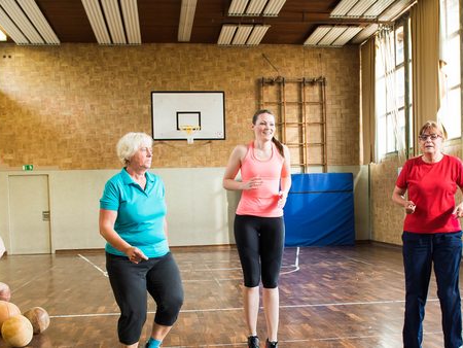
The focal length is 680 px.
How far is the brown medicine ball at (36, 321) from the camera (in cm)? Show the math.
Edge pixels: (32, 307), (45, 331)
Physical size ≈ 23.1 cm
Apparent size = √((45 − 32)² + (331 − 307)²) = 27 px
Depth = focal length × physical size / apparent size = 680 × 23.1 / 27 = 581.8 cm
